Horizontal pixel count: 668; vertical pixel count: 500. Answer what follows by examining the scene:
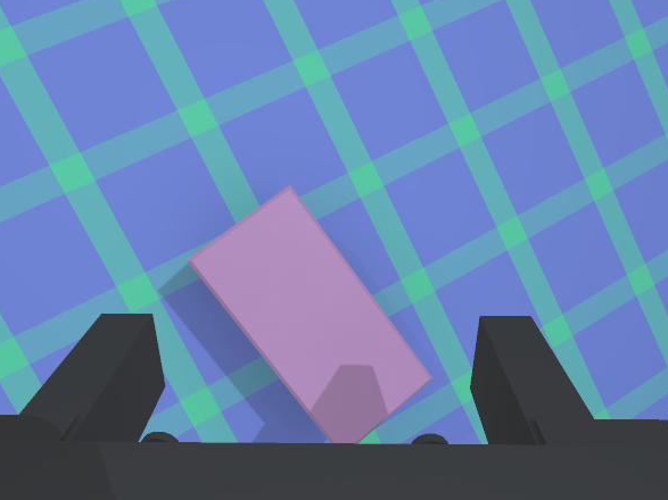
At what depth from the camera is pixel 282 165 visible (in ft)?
0.594

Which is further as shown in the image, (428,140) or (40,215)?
(428,140)

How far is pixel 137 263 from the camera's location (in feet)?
0.562

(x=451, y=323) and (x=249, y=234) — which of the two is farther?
(x=451, y=323)

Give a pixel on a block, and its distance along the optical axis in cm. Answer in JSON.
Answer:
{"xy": [311, 318], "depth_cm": 15.4}

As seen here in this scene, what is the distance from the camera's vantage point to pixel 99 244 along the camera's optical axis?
16.9cm

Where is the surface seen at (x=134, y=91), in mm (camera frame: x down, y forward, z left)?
(-53, 171, 66)

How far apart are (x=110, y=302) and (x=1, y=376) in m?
0.039

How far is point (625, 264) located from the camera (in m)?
0.210

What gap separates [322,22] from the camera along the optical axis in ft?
0.603

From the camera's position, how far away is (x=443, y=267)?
7.61 inches

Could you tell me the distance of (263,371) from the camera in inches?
7.07

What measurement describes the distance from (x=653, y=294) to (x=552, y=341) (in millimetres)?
51

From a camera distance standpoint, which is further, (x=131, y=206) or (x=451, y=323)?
(x=451, y=323)

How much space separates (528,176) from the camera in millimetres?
201

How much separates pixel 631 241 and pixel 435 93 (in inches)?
4.07

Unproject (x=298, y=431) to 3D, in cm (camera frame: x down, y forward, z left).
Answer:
(6.5, 18.2, 1.3)

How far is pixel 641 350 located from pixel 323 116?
162 millimetres
